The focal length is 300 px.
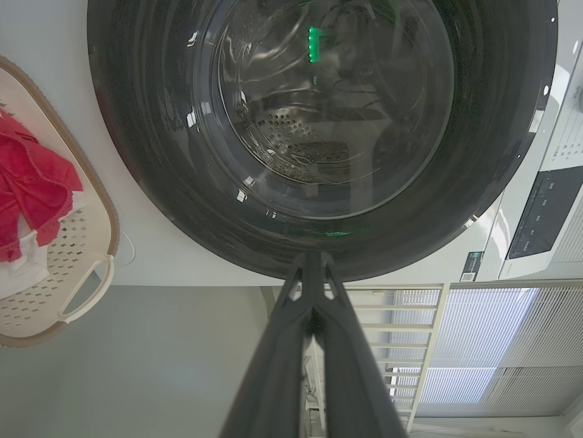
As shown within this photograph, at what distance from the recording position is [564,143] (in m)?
0.330

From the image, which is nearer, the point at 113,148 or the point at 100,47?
the point at 100,47

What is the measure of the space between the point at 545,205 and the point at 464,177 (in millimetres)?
161

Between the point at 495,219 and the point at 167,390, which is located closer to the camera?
the point at 495,219

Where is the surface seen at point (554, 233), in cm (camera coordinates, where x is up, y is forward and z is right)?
(-2.3, 41.2, 39.4)

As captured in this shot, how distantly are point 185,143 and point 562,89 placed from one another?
17.09 inches

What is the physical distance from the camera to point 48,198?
360 mm

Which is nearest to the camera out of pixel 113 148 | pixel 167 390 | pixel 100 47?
pixel 100 47

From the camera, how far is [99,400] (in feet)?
1.929

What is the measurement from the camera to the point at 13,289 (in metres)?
0.385

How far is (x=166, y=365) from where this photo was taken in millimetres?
810

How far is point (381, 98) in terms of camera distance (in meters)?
0.348

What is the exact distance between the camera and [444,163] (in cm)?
33.9

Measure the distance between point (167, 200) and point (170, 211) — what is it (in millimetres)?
16

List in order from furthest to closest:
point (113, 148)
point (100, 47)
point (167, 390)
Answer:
1. point (167, 390)
2. point (113, 148)
3. point (100, 47)

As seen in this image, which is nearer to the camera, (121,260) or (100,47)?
(100,47)

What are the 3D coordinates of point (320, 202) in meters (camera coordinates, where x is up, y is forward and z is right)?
(0.022, 0.413, 0.041)

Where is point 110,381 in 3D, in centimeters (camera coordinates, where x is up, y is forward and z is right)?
(-33.1, 62.0, -36.7)

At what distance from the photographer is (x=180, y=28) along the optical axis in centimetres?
29.8

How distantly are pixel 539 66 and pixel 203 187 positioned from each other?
38.3 cm

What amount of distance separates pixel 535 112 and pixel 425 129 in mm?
109

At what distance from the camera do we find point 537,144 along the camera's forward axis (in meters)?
0.332

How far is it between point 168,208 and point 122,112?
12.5 cm
